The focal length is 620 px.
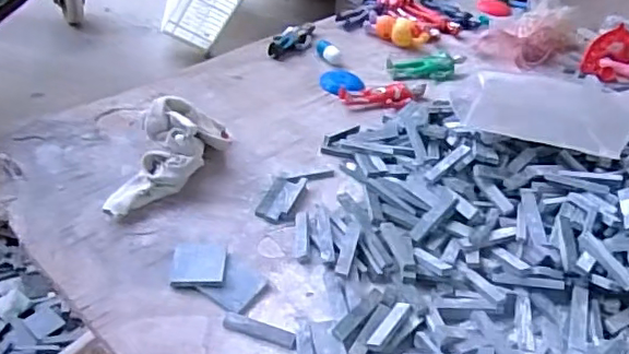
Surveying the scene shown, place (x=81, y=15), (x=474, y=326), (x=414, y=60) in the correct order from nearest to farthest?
(x=474, y=326), (x=414, y=60), (x=81, y=15)

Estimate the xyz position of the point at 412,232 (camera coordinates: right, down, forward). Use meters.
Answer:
(0.104, 0.058, 0.655)

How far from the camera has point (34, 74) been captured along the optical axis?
1486 mm

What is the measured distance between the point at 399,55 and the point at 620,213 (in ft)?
1.447

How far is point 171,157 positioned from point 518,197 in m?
0.366

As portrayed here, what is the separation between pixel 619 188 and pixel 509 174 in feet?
0.366

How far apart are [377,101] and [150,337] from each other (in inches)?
17.53

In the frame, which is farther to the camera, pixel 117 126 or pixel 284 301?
pixel 117 126

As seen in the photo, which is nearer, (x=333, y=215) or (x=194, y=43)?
(x=333, y=215)

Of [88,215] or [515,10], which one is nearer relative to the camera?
[88,215]

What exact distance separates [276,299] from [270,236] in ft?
0.260

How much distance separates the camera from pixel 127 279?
575mm

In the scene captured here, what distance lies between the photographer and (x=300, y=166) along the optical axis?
2.412 ft

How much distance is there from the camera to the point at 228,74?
2.794 ft

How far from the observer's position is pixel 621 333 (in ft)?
1.825

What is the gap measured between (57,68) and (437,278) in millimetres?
1267

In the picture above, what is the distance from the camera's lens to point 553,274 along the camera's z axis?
1.903ft

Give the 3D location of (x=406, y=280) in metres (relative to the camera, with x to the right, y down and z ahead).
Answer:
(0.090, 0.101, 0.602)

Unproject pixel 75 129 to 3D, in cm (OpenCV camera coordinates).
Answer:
(-27.6, -5.5, 71.4)

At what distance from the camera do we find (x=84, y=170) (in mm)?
666

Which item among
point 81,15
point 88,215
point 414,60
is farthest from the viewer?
point 81,15

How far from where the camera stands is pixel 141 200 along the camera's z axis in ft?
2.092

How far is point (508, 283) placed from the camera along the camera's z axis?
59.7cm
